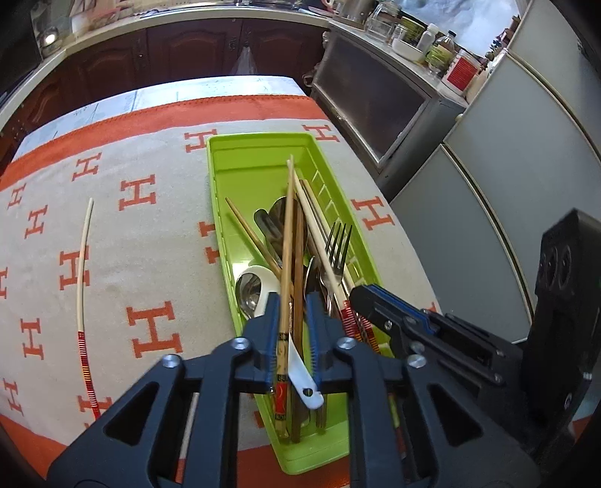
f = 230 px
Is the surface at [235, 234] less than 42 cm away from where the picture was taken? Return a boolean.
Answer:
true
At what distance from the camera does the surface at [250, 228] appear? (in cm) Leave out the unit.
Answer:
20.9
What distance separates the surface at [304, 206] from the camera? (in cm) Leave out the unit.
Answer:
20.1
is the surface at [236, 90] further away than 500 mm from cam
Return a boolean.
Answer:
false
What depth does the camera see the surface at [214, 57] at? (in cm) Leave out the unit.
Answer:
67.0
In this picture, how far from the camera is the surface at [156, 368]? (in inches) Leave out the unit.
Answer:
2.4
